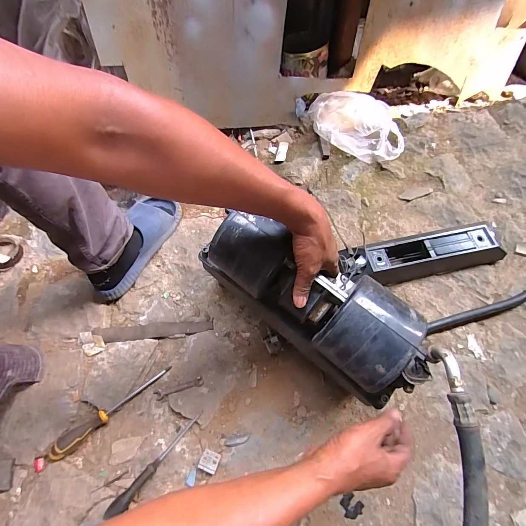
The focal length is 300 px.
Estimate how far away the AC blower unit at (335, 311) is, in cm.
47.4
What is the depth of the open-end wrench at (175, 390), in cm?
63.2
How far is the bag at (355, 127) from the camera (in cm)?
85.6
